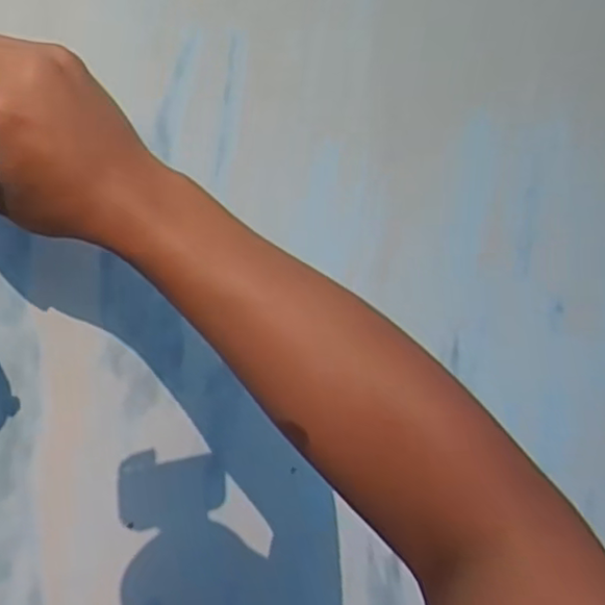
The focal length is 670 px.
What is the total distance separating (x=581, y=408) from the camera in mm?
1214

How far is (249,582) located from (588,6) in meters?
1.125

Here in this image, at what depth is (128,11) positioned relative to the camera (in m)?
0.484

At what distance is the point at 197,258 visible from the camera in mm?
324

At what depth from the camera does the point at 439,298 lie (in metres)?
1.258

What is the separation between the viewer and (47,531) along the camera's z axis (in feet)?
1.670

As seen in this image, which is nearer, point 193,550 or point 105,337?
point 105,337

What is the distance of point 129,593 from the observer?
582 millimetres

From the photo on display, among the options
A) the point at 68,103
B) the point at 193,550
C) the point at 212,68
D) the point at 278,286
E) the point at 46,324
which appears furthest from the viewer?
the point at 193,550

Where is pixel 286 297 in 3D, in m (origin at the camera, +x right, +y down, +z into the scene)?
(-0.009, -0.003, 0.336)

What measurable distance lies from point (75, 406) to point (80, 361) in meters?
0.036

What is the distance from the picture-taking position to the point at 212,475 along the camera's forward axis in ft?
2.058

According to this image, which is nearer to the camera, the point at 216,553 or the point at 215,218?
the point at 215,218

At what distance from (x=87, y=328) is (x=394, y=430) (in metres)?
0.276

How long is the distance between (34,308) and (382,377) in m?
0.270

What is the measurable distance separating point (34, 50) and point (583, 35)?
4.096ft

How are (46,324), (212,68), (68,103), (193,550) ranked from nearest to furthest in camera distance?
(68,103) < (46,324) < (212,68) < (193,550)

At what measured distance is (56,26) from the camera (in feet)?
1.424

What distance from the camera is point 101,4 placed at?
466 millimetres

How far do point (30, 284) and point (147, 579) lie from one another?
0.960ft

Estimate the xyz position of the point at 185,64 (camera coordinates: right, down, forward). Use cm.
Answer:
(-9.6, -19.6, 53.0)

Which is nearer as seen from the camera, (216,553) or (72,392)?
(72,392)

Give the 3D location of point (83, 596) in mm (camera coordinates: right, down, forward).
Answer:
(-180, 239, 545)
